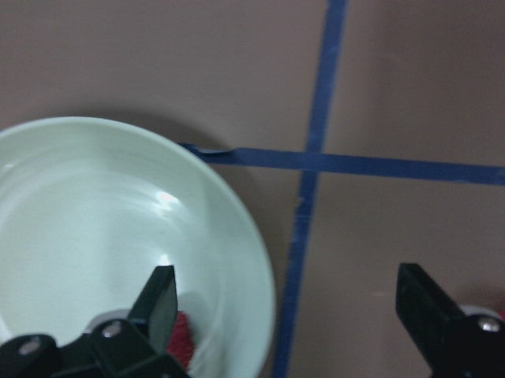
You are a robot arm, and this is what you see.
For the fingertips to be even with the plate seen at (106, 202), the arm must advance 4.5 cm.
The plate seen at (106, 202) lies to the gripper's left.
